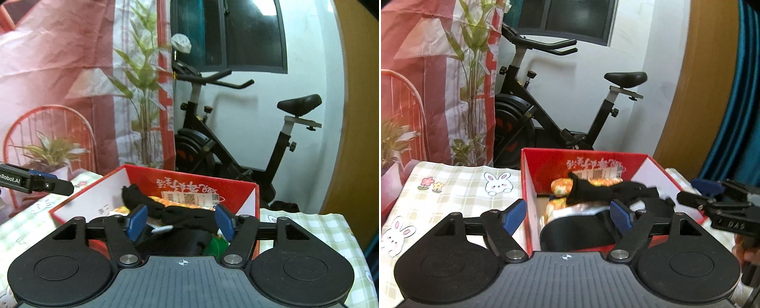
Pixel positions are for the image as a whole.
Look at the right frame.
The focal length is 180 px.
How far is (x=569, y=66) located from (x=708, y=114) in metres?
0.938

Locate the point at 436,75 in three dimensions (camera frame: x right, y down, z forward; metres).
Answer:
(-0.416, -0.268, 0.396)

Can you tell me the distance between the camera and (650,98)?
0.964 m

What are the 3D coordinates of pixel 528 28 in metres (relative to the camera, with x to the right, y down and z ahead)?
(-0.311, -1.051, 1.089)

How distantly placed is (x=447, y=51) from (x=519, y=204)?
0.603m

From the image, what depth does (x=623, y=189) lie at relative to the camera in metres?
0.303

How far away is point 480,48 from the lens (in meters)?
0.588

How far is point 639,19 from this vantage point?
0.896m

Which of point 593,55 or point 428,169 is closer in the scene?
point 428,169

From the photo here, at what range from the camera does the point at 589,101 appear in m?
1.236

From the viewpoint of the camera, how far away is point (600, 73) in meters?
1.139

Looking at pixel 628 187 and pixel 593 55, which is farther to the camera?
pixel 593 55

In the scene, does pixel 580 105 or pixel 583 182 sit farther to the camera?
pixel 580 105

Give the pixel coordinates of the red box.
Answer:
(527, 189)

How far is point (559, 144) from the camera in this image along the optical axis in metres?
1.109

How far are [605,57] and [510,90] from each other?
2.278ft

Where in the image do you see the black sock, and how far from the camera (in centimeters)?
[608, 191], 28.9 centimeters

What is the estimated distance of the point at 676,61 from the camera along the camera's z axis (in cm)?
66.5

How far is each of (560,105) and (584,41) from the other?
522mm
